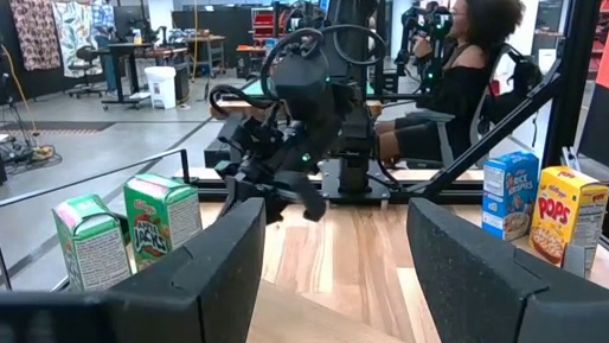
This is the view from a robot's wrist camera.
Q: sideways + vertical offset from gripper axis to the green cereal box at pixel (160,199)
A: Left: 15.2 cm, down: 11.5 cm.
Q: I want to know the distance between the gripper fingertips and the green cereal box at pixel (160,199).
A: 30.1 cm.
